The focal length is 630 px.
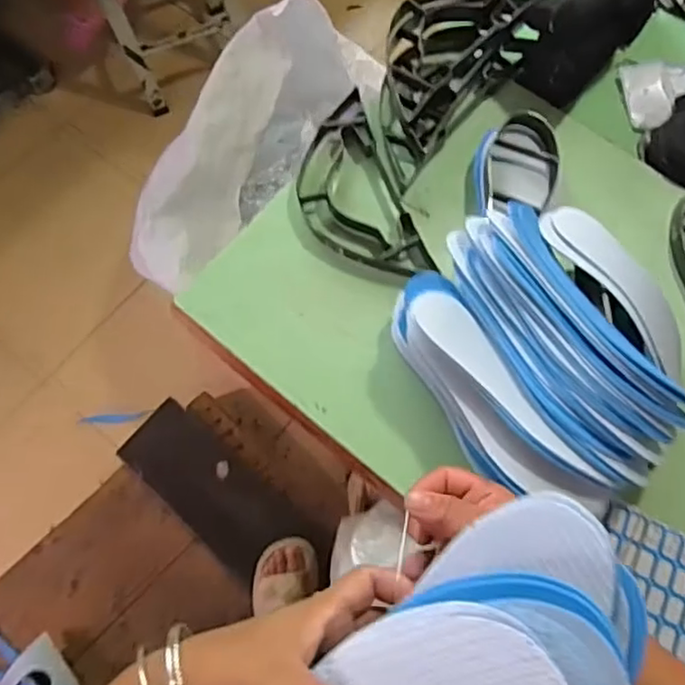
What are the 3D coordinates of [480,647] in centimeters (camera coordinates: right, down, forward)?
(5.9, 12.7, 28.1)

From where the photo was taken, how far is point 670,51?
84.8 centimetres

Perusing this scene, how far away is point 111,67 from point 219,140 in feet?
2.805

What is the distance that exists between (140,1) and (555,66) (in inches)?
59.72

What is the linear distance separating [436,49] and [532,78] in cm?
13.6

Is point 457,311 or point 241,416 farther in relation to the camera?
point 241,416

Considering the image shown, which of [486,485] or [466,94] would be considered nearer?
[486,485]

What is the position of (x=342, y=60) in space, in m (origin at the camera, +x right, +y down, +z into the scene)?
(0.002, -0.505, 1.084)

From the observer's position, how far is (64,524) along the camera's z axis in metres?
1.310

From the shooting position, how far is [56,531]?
1.305 meters

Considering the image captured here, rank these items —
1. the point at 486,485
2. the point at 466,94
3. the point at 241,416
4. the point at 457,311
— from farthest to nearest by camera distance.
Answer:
the point at 241,416
the point at 466,94
the point at 457,311
the point at 486,485

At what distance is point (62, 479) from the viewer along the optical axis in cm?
143.8

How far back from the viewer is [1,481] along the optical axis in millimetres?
1432

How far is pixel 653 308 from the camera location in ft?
2.201

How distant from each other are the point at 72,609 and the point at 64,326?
62.5 centimetres

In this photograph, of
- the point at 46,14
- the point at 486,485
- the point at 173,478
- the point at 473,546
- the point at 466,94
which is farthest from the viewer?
the point at 46,14

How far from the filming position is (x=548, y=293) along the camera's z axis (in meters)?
0.606

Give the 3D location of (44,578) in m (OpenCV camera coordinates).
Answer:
(-0.553, 0.432, 1.271)

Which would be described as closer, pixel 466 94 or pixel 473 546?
pixel 473 546

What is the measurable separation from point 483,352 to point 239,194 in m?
0.703

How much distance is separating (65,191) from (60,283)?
27.0cm

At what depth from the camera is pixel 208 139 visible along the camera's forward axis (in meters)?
1.088

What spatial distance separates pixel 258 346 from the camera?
74.3 cm
